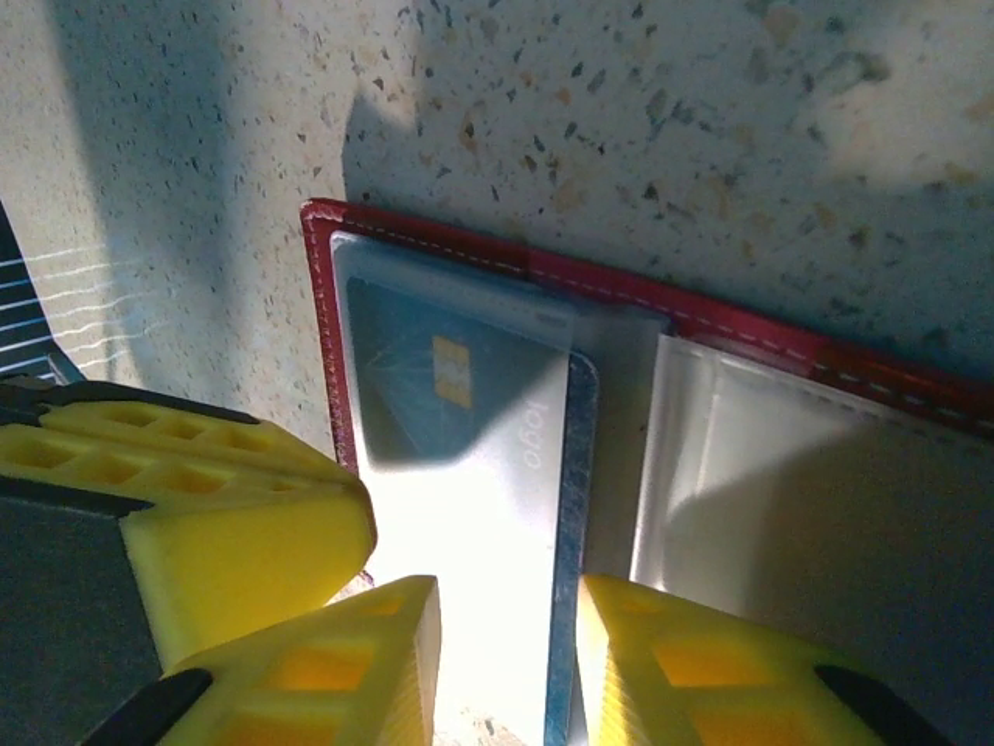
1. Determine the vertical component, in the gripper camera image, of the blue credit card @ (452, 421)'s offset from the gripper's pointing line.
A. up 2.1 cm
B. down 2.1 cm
A. up 2.1 cm
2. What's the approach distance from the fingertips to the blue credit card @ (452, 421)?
2.0 cm.
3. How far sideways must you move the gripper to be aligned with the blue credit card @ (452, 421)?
Left 0.9 cm.
